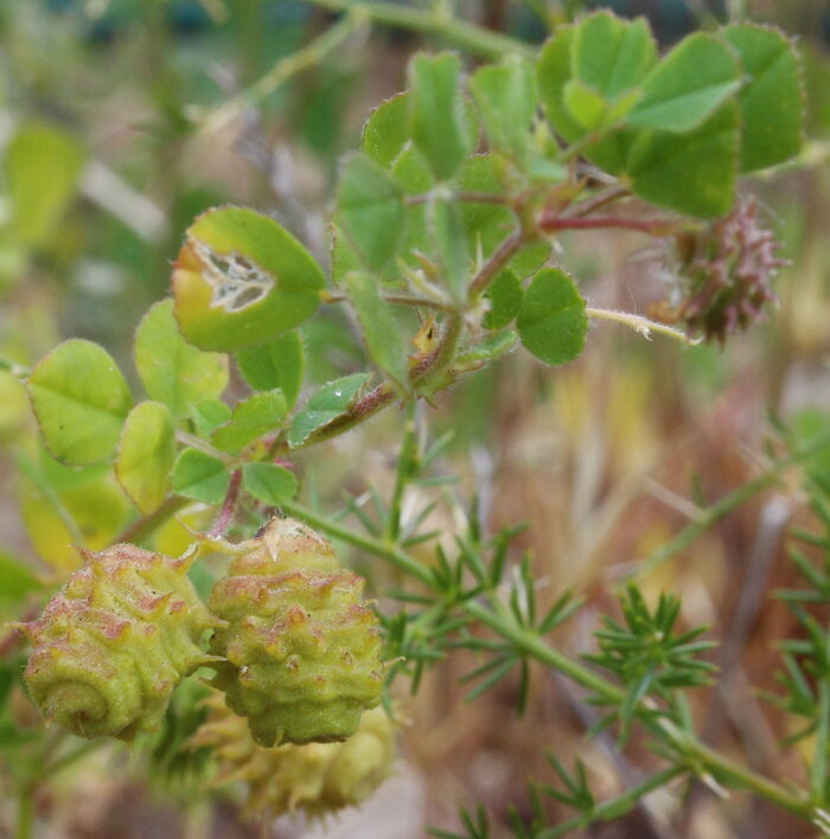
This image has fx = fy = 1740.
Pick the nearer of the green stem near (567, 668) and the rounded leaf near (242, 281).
The rounded leaf
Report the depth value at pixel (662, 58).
8 centimetres
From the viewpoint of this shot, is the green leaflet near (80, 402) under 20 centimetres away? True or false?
True
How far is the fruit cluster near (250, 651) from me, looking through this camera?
8 centimetres
